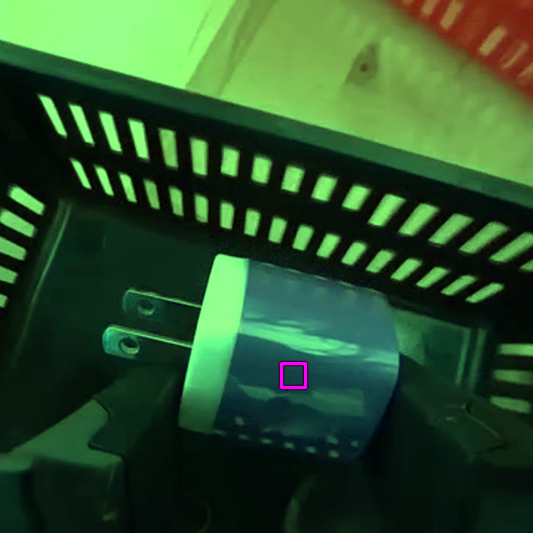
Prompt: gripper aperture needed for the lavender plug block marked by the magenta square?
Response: Around 3.4 cm

